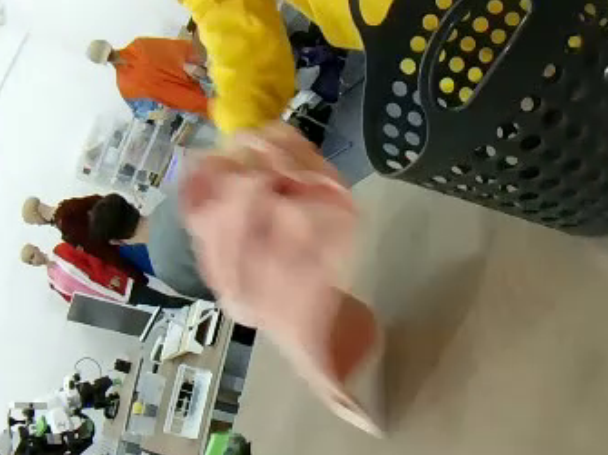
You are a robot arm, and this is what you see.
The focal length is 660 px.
(1) How far apart, point to point, are the spot at pixel column 323, row 69 and the spot at pixel column 60, row 0? (in feet) Just the number.
Solution: 7.1
(2) Please tell me the depth of the spot at pixel column 343, row 173 as seen from the camera. (in feet) Just the number.
Solution: 12.5
(3) For my depth test, please say which of the spot at pixel column 534, row 417 and the spot at pixel column 31, row 136 is the farther object.
Solution: spot at pixel column 31, row 136
